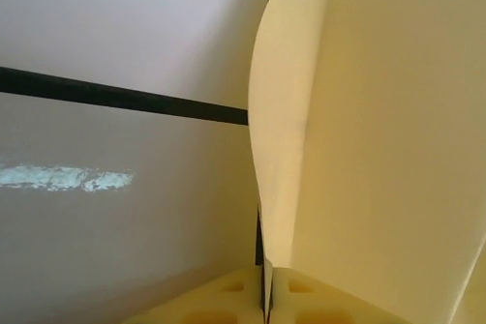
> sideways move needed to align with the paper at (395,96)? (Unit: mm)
35 millimetres to the right
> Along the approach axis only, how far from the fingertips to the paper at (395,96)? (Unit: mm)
32 millimetres
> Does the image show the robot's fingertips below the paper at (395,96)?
Yes
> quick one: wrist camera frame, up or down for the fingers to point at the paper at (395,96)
Up
